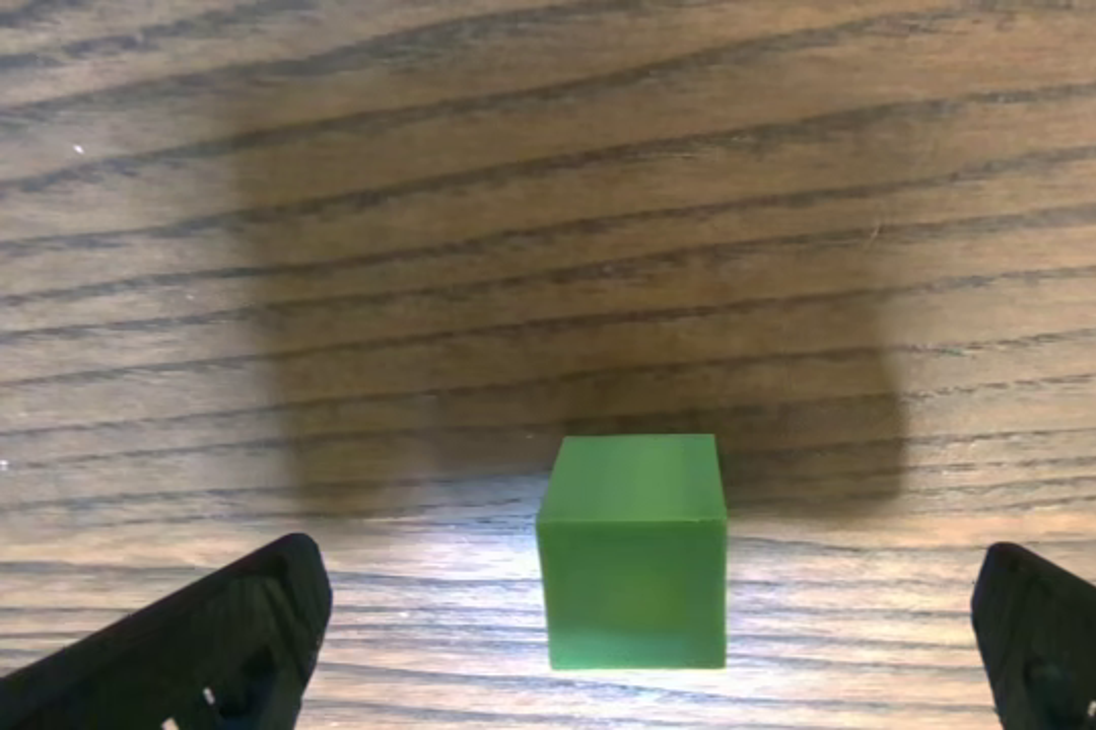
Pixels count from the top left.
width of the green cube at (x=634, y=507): 2.6 centimeters.
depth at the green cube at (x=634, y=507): 9.3 centimeters.
